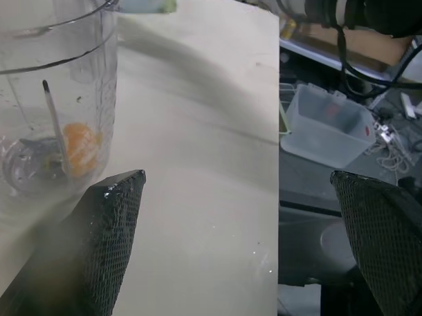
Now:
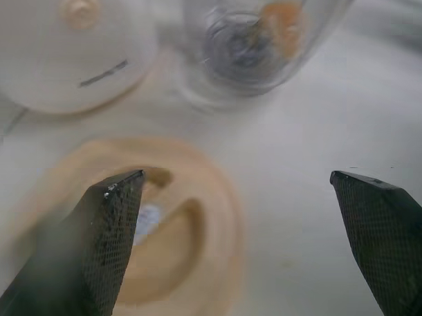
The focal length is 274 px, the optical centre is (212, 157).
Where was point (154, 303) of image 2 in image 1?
out of view
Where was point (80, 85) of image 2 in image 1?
out of view
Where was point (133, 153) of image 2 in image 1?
out of view
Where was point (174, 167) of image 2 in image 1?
out of view
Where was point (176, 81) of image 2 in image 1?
out of view
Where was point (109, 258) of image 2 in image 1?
on the gripper
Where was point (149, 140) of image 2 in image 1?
out of view
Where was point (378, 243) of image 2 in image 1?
on the gripper
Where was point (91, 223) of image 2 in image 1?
on the gripper
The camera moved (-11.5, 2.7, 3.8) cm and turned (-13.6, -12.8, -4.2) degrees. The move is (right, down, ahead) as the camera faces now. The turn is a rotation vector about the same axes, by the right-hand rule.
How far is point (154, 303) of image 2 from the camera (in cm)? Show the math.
In image 1: out of view, so can't triangulate
Depth by eye ~ 15.2 cm
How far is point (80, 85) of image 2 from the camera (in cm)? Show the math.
In image 1: out of view, so can't triangulate
Depth by eye ~ 19.7 cm
